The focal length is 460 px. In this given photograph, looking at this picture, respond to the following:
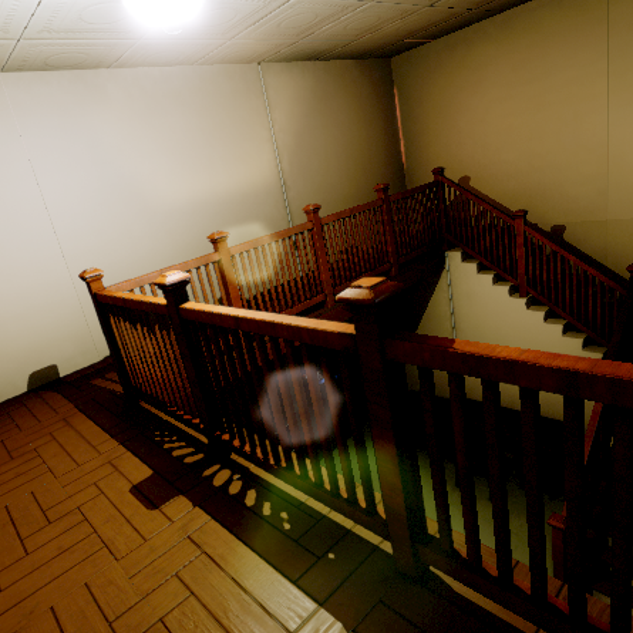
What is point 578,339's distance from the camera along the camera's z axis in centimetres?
560

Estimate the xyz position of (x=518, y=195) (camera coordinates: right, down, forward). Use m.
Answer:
(2.87, -1.75, 6.95)

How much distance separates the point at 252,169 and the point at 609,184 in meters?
4.52

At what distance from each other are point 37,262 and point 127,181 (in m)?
1.25

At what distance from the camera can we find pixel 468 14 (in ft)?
19.5

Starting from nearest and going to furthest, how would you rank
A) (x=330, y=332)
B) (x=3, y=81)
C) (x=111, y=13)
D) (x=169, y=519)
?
1. (x=330, y=332)
2. (x=169, y=519)
3. (x=111, y=13)
4. (x=3, y=81)

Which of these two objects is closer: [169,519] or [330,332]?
[330,332]

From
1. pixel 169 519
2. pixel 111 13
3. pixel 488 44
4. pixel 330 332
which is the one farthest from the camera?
pixel 488 44

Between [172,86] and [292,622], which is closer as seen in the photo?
[292,622]

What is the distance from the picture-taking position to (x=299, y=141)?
6.29 meters

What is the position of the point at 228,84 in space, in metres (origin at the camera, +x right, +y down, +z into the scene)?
(-1.09, -2.79, 5.41)

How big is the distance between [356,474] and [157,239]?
14.7 ft

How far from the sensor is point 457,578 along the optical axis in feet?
4.92

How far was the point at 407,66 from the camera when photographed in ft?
24.1

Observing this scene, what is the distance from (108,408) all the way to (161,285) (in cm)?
175

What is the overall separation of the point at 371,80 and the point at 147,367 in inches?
243

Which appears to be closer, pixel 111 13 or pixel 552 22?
pixel 111 13

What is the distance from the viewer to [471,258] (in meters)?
6.36

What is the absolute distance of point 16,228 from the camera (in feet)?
13.0

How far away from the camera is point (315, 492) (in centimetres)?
193

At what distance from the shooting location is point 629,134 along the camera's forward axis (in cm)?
587

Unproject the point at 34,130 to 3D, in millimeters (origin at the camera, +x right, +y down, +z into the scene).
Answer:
(-2629, -1735, 3984)

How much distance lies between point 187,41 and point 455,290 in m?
4.43
